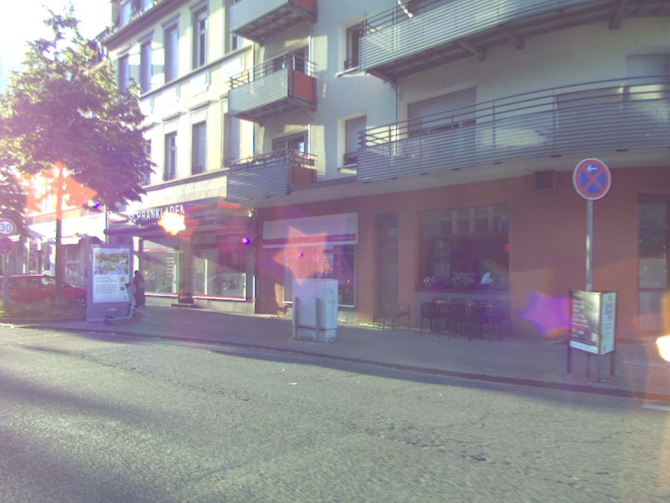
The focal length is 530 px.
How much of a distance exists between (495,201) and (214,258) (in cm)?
1294

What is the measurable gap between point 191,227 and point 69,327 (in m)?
5.45

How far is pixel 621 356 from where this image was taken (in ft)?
25.3

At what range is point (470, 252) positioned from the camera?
762 inches

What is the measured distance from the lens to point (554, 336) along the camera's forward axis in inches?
452

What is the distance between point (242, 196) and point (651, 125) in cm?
1177

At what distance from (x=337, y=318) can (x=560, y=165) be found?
5.82m

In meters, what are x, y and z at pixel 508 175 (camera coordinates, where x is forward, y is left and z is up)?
(12.31, -4.11, 1.75)

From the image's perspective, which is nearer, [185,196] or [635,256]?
[635,256]

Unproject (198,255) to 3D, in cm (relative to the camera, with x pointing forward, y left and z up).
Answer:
(2180, 561, -18)

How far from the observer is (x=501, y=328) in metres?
11.3

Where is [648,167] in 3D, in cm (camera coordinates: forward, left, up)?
(1088, -662, 173)

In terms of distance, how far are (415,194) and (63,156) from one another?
1231 cm

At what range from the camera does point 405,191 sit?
14459 mm

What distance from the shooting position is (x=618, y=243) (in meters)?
11.0

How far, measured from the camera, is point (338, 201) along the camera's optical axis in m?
16.3

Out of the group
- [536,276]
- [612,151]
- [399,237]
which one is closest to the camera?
[612,151]

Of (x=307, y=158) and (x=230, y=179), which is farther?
(x=230, y=179)

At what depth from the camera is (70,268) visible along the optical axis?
31413mm

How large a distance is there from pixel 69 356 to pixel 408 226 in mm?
8610

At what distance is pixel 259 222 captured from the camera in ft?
62.3

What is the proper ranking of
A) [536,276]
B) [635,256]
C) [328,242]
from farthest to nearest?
[328,242]
[536,276]
[635,256]

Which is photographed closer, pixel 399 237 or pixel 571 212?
pixel 571 212
